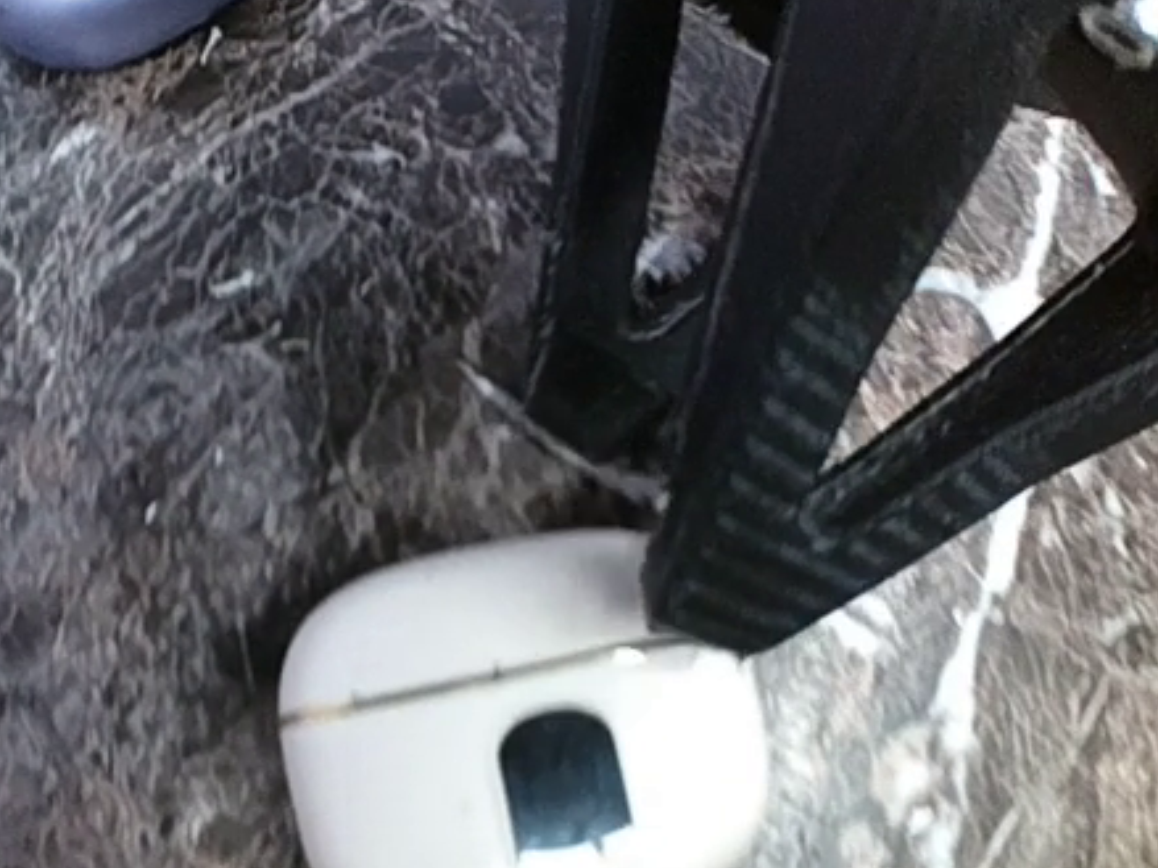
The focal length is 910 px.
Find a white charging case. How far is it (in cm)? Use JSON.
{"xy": [531, 771], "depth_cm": 8.6}
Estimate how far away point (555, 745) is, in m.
0.087
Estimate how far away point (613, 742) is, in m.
0.087
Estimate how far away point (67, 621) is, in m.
0.108
